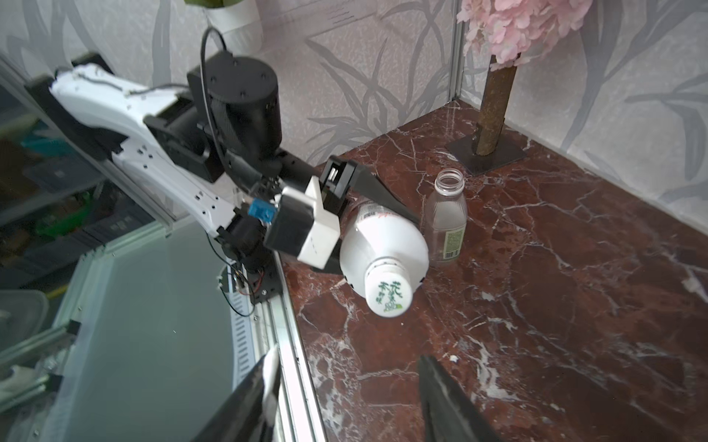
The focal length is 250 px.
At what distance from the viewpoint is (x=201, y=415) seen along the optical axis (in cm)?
43.1

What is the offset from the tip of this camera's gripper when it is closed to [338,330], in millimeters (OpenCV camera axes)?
(-15, 138, 372)

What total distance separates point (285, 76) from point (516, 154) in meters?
0.62

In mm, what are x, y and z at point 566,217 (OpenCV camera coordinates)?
(442, -11, 497)

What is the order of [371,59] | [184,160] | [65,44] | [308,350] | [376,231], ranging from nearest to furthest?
1. [376,231]
2. [184,160]
3. [308,350]
4. [65,44]
5. [371,59]

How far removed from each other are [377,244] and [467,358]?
32.6cm

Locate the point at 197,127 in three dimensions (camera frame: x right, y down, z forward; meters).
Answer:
(-0.151, -0.090, 0.253)

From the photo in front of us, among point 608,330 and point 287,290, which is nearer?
point 608,330

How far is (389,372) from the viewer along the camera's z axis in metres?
0.41

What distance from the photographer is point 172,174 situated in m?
0.42

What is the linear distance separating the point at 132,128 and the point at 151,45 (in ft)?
1.27

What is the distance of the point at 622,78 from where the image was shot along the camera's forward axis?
0.47 metres

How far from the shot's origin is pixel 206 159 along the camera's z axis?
0.26m

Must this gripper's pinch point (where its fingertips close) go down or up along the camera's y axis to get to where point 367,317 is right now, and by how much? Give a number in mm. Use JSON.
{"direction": "down", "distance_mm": 116}

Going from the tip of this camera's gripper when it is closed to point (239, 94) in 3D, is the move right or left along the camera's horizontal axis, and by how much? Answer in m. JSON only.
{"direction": "left", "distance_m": 0.086}

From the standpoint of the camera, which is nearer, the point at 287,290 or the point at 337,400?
the point at 337,400

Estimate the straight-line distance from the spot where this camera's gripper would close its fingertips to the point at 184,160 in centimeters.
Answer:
27.1

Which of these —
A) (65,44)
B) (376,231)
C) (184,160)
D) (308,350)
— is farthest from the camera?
(65,44)

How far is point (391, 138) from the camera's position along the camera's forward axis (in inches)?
30.79

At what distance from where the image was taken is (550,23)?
1.285ft

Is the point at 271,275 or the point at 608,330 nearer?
the point at 608,330

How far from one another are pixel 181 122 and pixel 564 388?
0.57 metres

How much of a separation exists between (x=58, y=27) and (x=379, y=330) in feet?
2.66

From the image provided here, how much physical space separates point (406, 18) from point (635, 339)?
0.80 meters

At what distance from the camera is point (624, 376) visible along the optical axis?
0.34 metres

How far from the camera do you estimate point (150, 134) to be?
0.28 metres

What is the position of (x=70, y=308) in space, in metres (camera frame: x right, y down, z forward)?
(-0.726, 0.211, 0.655)
